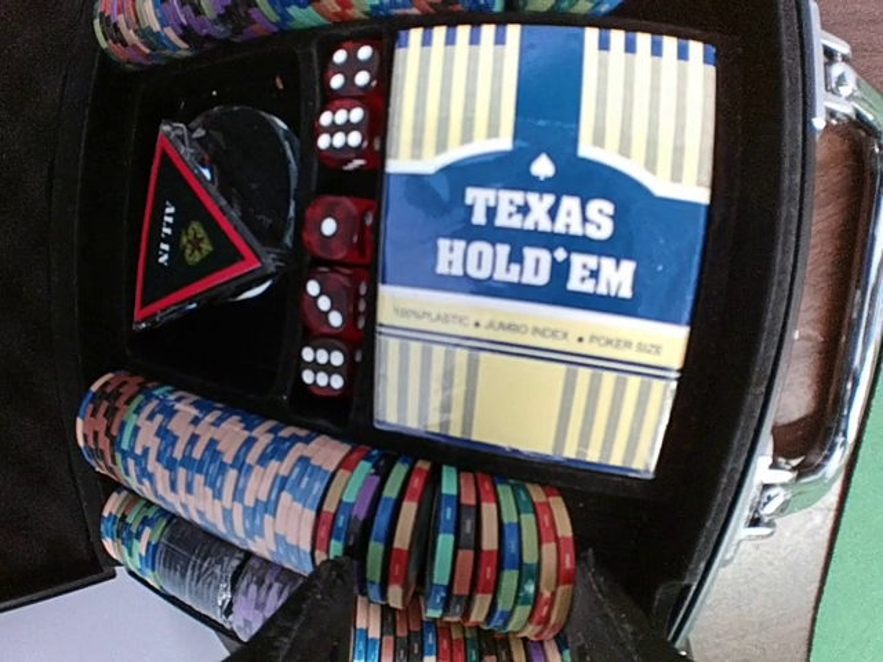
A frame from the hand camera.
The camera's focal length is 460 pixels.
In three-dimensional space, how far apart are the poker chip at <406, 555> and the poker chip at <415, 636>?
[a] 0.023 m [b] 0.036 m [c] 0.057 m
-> [b]
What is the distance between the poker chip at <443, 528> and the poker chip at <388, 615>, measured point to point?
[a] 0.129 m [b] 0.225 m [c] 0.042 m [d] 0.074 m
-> [c]
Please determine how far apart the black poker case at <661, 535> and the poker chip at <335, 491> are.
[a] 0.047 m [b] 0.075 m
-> [b]
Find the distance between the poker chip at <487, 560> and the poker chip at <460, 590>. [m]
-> 0.009 m
